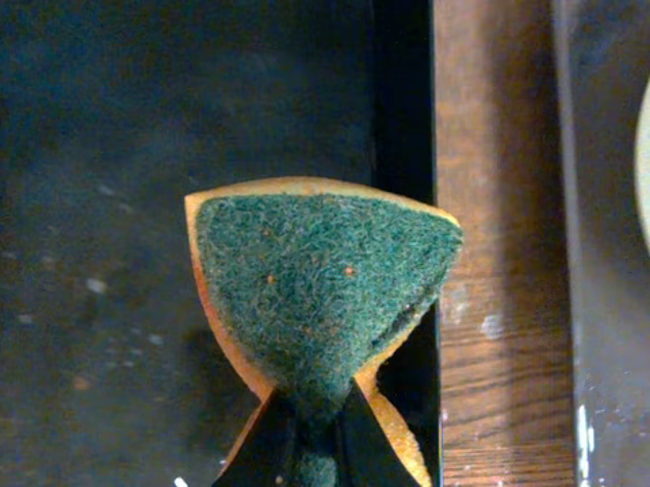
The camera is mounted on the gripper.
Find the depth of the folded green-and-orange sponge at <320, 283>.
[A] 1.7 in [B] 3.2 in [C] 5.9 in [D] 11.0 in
B
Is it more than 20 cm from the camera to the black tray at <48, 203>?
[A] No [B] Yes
A
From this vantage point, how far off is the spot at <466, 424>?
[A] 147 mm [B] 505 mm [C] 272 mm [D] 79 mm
A
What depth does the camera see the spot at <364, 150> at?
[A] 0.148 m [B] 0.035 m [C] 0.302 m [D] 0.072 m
A
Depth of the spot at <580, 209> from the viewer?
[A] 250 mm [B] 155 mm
B
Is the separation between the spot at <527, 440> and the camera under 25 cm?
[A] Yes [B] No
A
